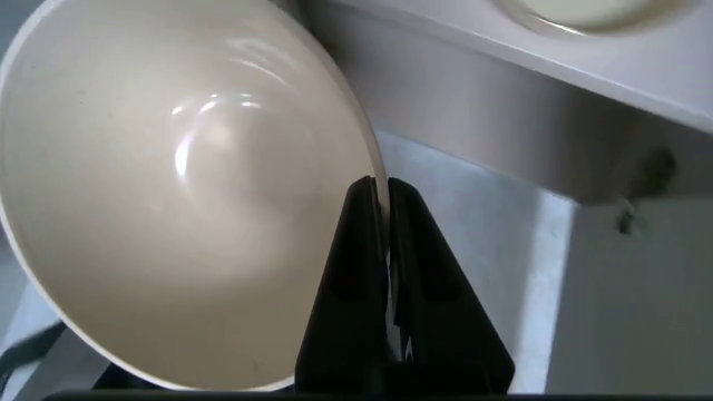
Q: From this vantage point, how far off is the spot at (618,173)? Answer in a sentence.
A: The spot at (618,173) sits about 45 cm away.
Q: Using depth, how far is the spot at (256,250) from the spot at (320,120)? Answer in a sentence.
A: The distance is about 8 cm.
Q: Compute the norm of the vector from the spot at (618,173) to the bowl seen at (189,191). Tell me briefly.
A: Around 49 cm, point to point.
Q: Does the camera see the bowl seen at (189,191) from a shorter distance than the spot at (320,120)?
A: no
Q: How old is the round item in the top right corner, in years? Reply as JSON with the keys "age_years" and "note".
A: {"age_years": null, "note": "The photo does not show how old the item is, so I can't tell."}
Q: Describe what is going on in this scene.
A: A black two-fingered gripper is at the rim of a shiny cream bowl. Behind it are pale grey and white surfaces, with part of a round, light-coloured item at the top right. The background is blurry.
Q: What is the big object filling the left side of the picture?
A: A cream bowl
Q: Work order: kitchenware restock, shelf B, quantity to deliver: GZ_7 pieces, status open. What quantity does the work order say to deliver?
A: GZ_7 pieces
